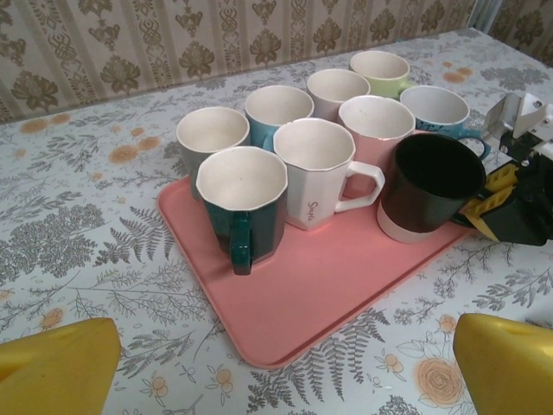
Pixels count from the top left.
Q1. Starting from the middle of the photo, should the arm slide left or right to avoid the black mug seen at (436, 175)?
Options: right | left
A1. left

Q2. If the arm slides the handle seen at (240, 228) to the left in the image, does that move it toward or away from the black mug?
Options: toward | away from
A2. away from

